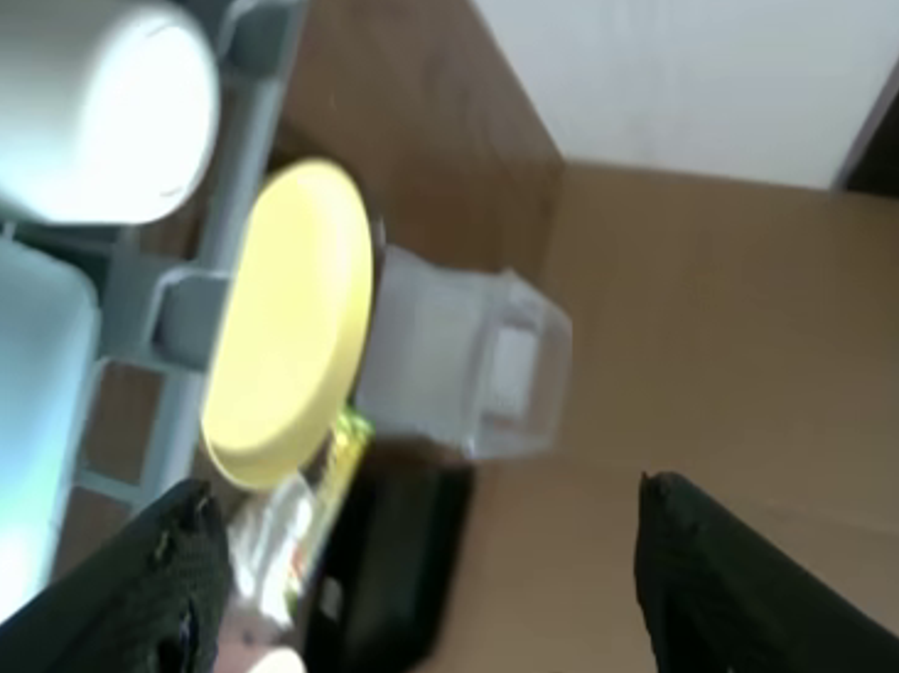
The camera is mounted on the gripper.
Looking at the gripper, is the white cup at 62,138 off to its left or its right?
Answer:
left
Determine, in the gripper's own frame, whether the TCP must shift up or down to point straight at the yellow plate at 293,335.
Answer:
down
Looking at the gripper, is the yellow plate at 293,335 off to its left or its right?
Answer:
left
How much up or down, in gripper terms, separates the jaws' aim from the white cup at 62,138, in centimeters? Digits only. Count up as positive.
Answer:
1.2
